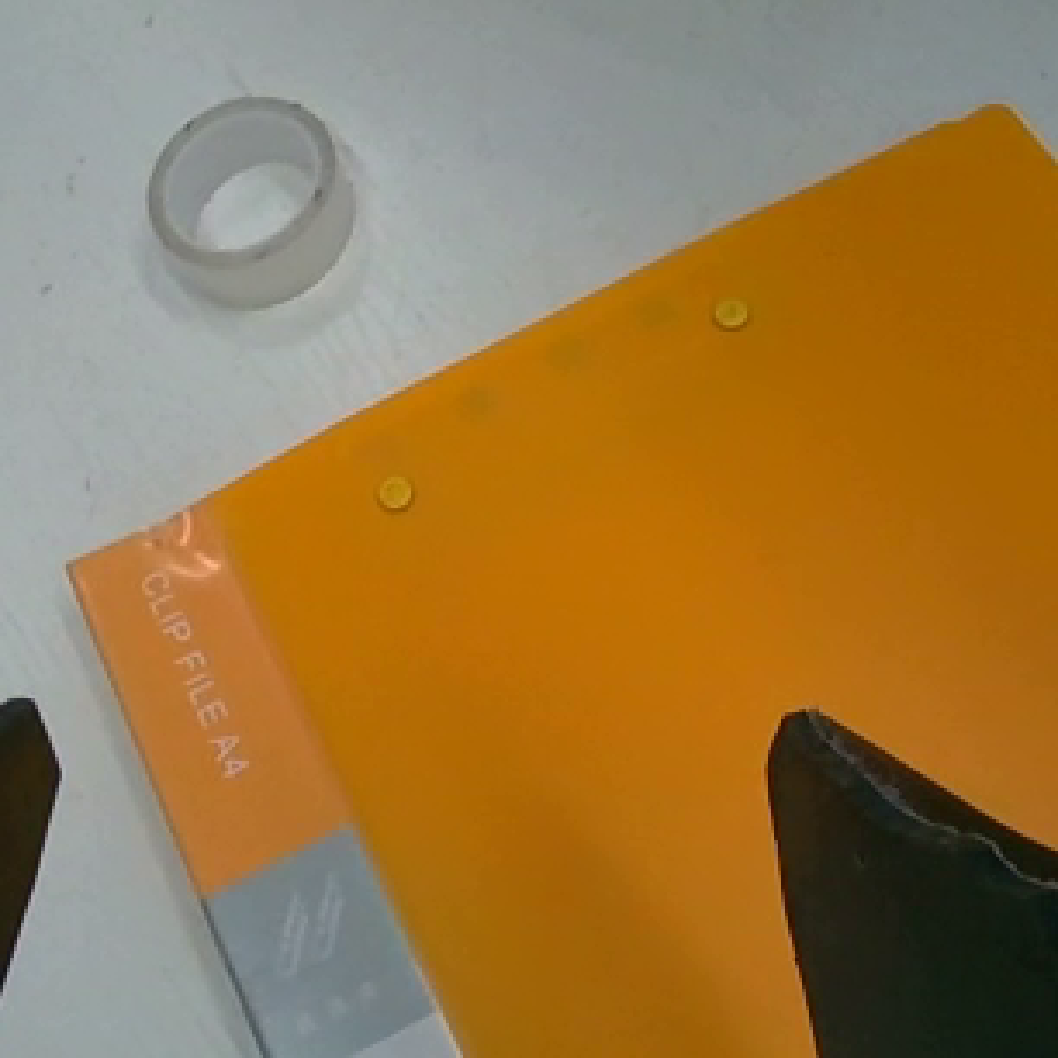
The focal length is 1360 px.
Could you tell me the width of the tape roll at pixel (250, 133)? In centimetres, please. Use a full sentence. The real-world width of the tape roll at pixel (250, 133) is close to 4.9 cm.
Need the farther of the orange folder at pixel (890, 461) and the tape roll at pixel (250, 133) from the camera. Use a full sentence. Between the tape roll at pixel (250, 133) and the orange folder at pixel (890, 461), the one that lies farther from the camera is the tape roll.
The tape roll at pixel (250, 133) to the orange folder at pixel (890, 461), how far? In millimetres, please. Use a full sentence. The distance separating the tape roll at pixel (250, 133) and the orange folder at pixel (890, 461) is roughly 184 mm.
